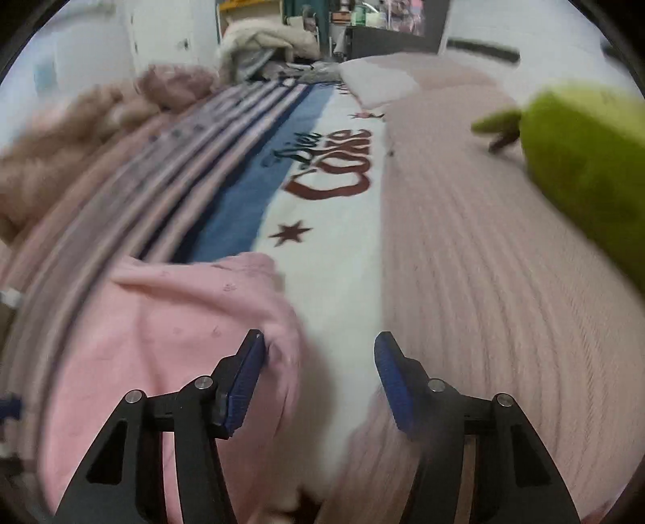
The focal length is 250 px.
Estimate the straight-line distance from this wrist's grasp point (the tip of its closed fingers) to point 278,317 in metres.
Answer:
0.027

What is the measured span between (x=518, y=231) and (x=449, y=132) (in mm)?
175

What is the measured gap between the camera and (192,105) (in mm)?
664

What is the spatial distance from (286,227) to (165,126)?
66.3cm

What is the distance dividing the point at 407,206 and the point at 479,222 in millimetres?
73

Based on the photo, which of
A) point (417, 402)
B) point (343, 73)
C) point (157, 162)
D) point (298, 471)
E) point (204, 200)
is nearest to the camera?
point (417, 402)

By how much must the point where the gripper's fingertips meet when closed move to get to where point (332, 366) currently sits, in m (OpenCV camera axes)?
(0.009, 0.028, 0.034)

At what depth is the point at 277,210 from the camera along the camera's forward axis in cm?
26.8

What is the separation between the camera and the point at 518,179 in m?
0.167

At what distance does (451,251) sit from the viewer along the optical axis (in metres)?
0.147

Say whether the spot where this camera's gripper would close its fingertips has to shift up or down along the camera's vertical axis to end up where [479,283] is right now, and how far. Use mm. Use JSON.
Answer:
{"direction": "up", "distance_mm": 31}

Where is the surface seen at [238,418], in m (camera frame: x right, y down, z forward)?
(-0.025, 0.047, 0.067)

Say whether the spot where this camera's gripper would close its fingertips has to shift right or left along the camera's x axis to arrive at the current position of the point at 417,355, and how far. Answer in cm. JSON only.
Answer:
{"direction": "right", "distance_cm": 5.4}

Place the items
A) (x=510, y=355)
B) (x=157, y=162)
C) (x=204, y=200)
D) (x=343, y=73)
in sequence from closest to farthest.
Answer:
(x=510, y=355) → (x=204, y=200) → (x=157, y=162) → (x=343, y=73)

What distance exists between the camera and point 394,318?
16.0 cm

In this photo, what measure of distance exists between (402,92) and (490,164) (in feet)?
1.259

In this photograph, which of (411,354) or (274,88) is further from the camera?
(274,88)

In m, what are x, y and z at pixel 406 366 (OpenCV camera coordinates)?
(0.033, 0.034, 0.083)

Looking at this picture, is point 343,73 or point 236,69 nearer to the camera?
point 343,73

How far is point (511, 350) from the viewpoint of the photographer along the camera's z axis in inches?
3.52

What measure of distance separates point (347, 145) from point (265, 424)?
1.266 ft

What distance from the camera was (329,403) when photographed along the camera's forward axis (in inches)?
5.80

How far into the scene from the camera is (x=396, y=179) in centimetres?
25.7

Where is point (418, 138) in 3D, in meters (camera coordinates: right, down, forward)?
(0.124, -0.167, 0.255)

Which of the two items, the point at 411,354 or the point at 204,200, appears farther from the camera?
the point at 204,200

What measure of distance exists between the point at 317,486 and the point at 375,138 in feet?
1.520

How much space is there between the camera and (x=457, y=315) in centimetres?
11.9
